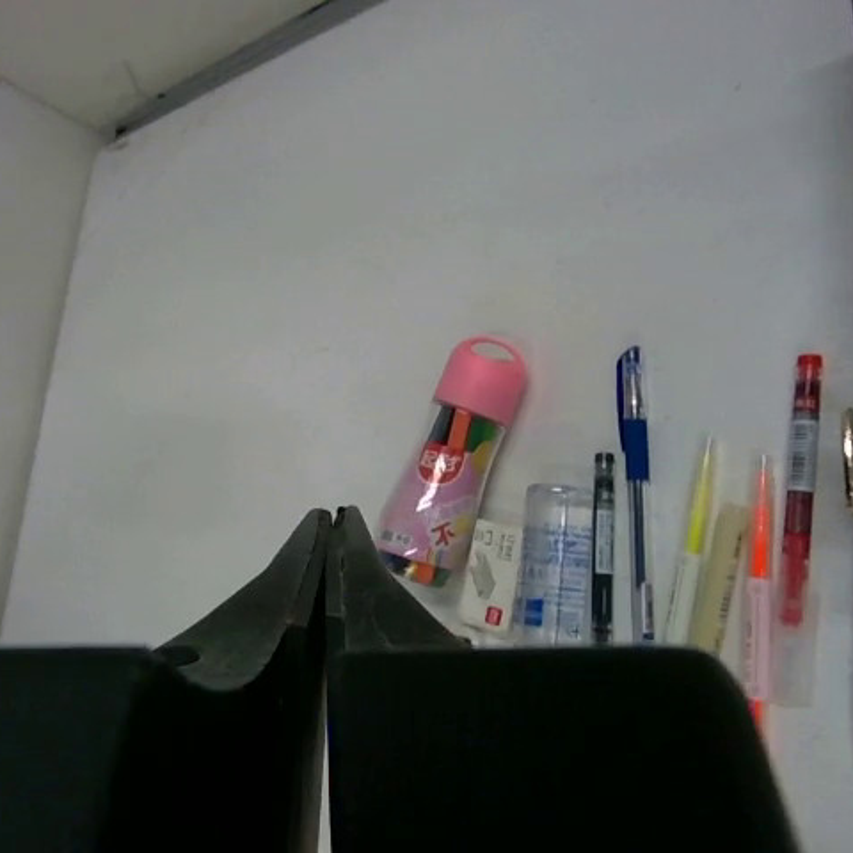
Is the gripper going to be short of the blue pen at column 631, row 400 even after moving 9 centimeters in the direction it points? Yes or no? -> yes
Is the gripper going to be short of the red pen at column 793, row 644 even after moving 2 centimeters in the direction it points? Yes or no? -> yes
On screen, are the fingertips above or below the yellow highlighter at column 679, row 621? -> In the camera image, the fingertips are above the yellow highlighter at column 679, row 621.
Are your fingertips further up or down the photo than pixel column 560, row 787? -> The fingertips are further up in the photo.
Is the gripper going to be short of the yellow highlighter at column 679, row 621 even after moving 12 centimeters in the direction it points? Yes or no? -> no
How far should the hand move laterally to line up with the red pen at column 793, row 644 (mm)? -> Compared with the fingertips, the red pen at column 793, row 644 sits off to the side by 177 millimeters right.
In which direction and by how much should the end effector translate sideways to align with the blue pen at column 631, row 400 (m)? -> The lateral shift required before the jaws line up with the blue pen at column 631, row 400 is 0.134 meters right.
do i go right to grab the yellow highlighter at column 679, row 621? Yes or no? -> yes
